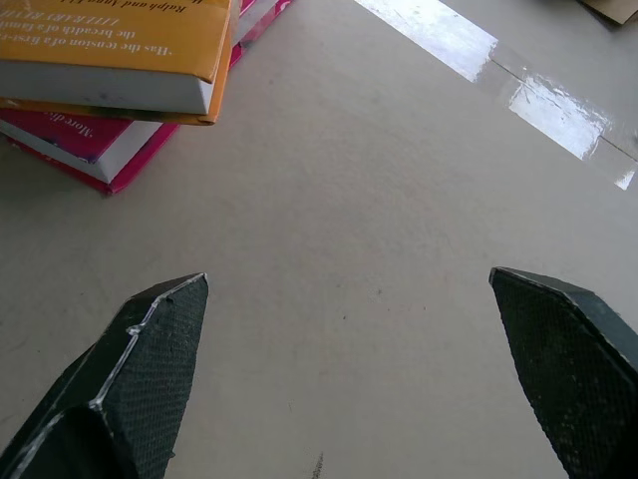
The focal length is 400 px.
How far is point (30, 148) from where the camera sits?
16.9cm

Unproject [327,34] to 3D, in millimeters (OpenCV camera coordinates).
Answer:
(9, -132, 251)

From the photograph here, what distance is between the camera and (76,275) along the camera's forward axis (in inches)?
5.91

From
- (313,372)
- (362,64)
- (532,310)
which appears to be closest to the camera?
(532,310)

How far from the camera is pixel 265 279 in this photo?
0.541 feet

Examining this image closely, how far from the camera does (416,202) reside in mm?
200

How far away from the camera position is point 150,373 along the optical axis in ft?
0.225

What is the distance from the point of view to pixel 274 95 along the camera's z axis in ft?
0.719

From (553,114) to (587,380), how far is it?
0.823 feet

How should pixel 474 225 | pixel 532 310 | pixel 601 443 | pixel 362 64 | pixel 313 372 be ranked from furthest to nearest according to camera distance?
1. pixel 362 64
2. pixel 474 225
3. pixel 313 372
4. pixel 532 310
5. pixel 601 443

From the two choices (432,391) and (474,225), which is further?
(474,225)

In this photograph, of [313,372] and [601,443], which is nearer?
[601,443]

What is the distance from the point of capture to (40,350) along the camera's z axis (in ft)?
0.436

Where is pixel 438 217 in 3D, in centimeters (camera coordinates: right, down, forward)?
(6.2, -1.2, 19.8)

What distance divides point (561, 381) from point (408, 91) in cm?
20.4

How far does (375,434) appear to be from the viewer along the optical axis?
14.1cm

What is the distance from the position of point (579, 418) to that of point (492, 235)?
14.3cm

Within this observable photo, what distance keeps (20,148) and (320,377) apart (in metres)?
0.164

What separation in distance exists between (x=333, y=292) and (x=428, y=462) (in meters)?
0.071

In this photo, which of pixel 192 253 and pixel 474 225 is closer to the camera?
pixel 192 253

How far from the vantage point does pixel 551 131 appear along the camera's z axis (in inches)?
9.92

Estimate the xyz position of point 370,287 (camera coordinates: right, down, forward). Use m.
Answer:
(0.025, 0.021, 0.172)

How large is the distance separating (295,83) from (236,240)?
108 mm
